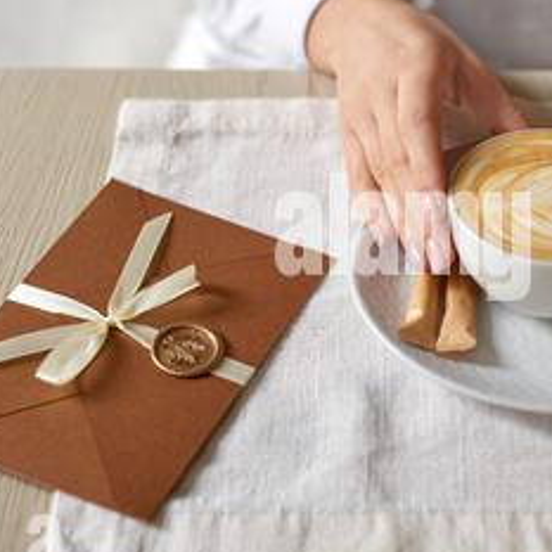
<question>Compute the norm of the vector from the gold wax seal located at (188, 349) to the brown envelope located at (124, 384). Measure in mm. Return JSON.</question>
<answer>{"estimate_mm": 33}</answer>
<question>I need to know: is the brown envelope over 600 mm from the camera? Return JSON.</question>
<answer>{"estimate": true}</answer>
<question>camera to the white ribbon bow distance pls
Measure in mm. Return JSON.</question>
<answer>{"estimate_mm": 747}</answer>
<question>Depth reading at the gold wax seal, in mm? Return JSON.</question>
<answer>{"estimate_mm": 739}</answer>
<question>How much distance separates the camera from the white ceramic cup, in mm? Return JSON.</question>
<answer>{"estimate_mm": 711}</answer>
<question>what is distance between the white ribbon bow located at (95, 323) and the white ceramic cup located at (541, 276)
Measure in mm. Return JSON.</question>
<answer>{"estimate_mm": 200}</answer>
<question>depth of the surface at (512, 328)
Measure in mm. Return JSON.</question>
<answer>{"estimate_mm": 748}</answer>
